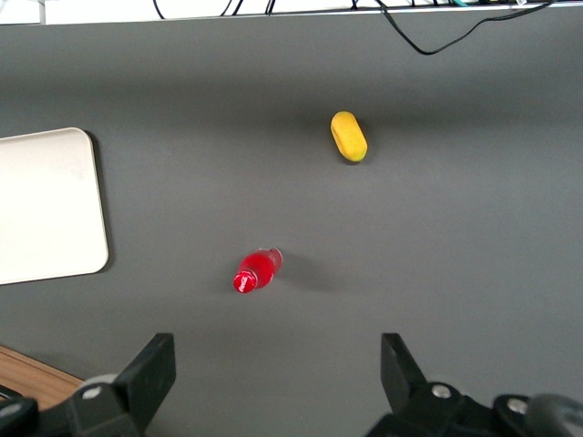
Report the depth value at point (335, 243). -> Measured from the camera, point (335, 243) is 63 centimetres away.
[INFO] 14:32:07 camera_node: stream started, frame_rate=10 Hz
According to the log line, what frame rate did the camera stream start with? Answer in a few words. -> 10 Hz
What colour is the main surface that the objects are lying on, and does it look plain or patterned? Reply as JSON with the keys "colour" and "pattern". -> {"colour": "grey", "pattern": "plain"}
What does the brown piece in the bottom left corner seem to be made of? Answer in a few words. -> Wood, by the look of it
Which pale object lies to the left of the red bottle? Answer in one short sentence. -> A pale tray with rounded corners lies to the left of the red bottle.
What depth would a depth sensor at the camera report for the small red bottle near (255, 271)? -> The small red bottle near (255, 271) lies at roughly 50 centimetres from the camera.
